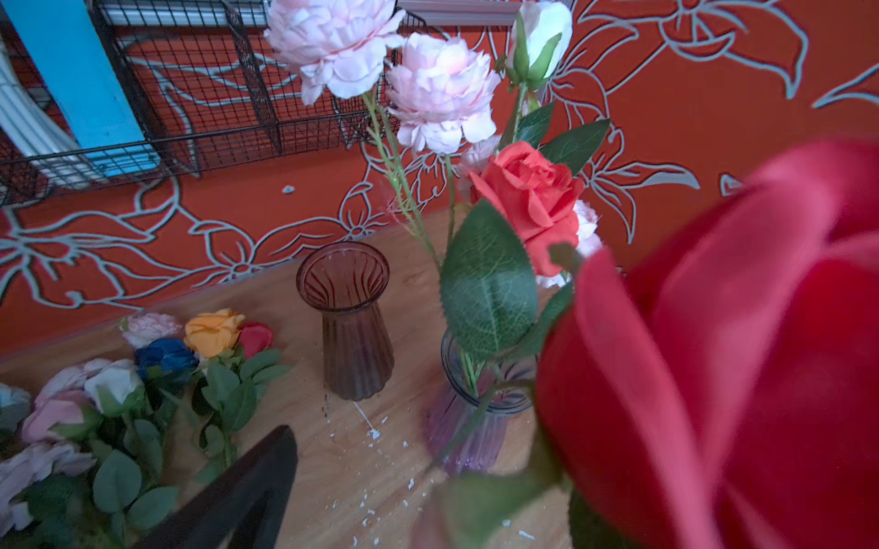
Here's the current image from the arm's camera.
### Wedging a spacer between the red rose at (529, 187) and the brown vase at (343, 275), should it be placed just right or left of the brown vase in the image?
right

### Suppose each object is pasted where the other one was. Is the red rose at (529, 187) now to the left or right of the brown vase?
left

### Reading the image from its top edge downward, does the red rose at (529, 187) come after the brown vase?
no

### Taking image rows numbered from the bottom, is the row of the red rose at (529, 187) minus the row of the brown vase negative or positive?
positive

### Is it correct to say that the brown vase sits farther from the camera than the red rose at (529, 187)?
yes

